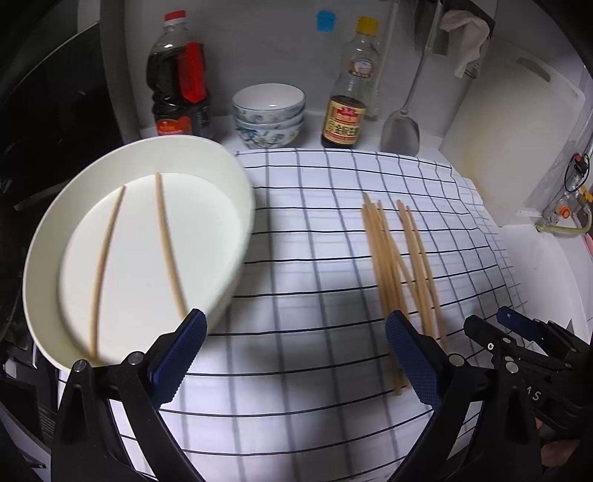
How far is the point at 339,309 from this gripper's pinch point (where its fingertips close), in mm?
108

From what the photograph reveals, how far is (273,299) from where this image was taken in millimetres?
223

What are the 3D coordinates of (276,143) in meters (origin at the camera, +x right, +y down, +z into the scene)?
(-0.032, -0.164, 0.332)

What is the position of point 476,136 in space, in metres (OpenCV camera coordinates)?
(0.418, -0.259, 0.358)

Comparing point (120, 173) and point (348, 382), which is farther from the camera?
point (120, 173)

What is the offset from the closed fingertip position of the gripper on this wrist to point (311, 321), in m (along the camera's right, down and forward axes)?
(0.014, 0.037, 0.084)

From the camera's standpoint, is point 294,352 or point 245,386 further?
point 294,352

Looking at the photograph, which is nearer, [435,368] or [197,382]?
[435,368]

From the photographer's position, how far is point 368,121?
16.51 inches

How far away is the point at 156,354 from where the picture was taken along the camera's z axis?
0.067 m

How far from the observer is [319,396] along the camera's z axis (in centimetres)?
17.2

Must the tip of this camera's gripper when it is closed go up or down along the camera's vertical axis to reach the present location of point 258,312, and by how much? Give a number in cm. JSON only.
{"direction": "down", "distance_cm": 2.8}

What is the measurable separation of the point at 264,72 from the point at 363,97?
18.3 cm

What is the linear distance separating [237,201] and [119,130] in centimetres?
28.7

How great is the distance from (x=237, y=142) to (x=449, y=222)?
0.402m

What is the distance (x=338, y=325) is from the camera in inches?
8.48

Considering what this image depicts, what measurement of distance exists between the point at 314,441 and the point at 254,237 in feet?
0.740

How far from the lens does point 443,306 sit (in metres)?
0.238

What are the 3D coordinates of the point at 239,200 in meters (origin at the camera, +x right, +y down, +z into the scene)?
(-0.059, -0.049, 0.228)

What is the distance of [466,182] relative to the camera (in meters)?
0.391

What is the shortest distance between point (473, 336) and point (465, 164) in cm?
47.7

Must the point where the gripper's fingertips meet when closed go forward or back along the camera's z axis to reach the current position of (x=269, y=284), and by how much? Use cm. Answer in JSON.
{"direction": "forward", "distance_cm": 10.1}

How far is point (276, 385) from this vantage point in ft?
0.571

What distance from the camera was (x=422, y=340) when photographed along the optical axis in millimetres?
78

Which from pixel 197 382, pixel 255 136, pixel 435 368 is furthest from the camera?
pixel 255 136

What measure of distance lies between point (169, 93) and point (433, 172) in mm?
484

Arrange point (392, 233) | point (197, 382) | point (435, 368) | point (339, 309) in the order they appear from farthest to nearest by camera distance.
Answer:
1. point (392, 233)
2. point (339, 309)
3. point (197, 382)
4. point (435, 368)
